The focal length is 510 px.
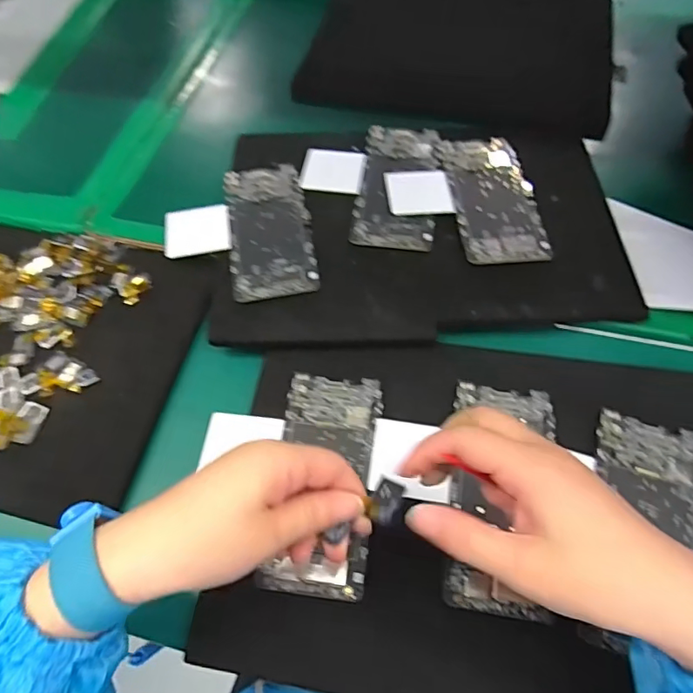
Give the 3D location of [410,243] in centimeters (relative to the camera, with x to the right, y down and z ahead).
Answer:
(5.6, -9.0, 44.3)

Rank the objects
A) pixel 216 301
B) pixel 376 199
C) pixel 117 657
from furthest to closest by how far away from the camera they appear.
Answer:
pixel 376 199 > pixel 216 301 > pixel 117 657

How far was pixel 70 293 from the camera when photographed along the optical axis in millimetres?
456

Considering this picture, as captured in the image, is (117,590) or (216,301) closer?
(117,590)

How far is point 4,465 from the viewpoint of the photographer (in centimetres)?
38.4

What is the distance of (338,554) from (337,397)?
0.488 ft

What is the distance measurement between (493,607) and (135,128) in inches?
21.60

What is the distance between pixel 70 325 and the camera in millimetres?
445

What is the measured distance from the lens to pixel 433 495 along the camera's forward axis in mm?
356

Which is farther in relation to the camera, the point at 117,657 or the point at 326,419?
the point at 326,419

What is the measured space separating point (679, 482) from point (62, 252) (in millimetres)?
548

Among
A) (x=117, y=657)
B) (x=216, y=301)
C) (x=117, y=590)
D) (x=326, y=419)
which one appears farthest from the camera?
(x=216, y=301)

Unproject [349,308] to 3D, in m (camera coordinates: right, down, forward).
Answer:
(0.003, -0.031, 0.419)

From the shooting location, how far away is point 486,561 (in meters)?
0.22

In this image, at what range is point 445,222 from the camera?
1.486 ft

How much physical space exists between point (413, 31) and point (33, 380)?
56.2 cm

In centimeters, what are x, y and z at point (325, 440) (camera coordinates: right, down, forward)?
(-1.6, 7.1, 37.9)

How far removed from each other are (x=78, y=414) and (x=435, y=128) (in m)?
0.43

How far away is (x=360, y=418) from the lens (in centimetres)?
38.5

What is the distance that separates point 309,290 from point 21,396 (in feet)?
0.82

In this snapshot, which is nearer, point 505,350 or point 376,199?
point 505,350

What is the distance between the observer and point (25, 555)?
242mm

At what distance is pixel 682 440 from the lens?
36.2 cm
